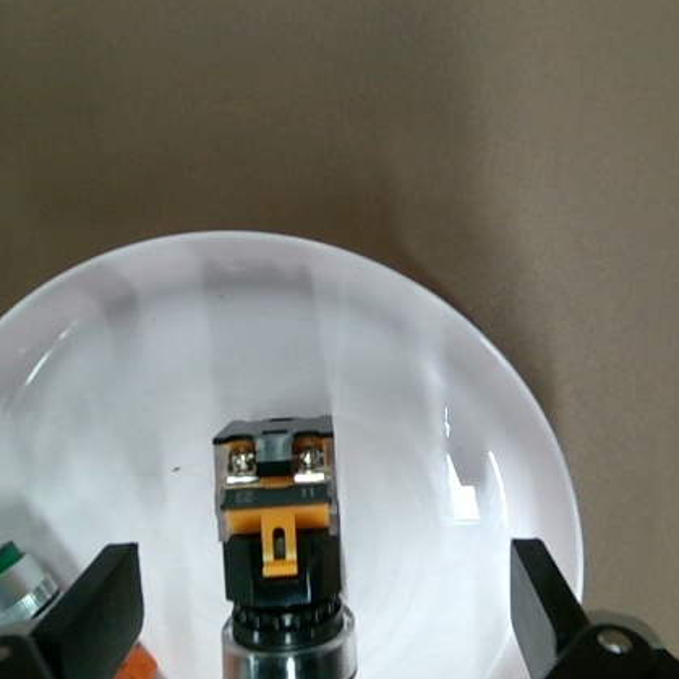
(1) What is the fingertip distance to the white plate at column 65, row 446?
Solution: Approx. 0.083 m.
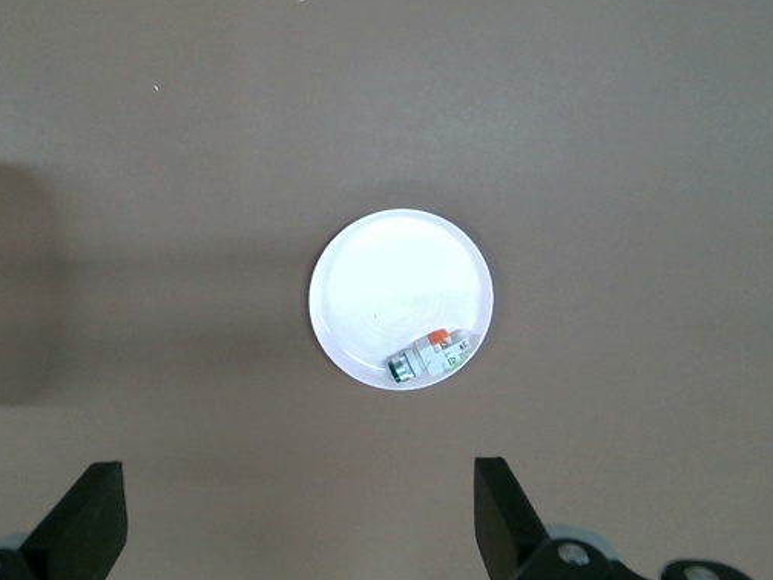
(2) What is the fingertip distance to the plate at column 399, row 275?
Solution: Approx. 0.450 m.
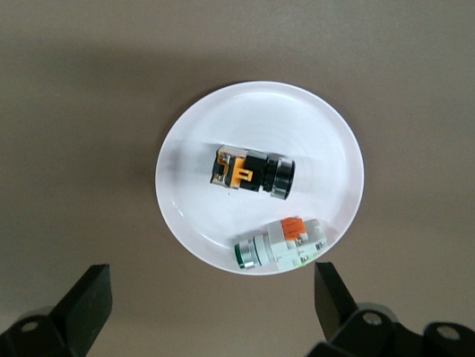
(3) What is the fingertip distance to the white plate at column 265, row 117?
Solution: Approx. 0.168 m.
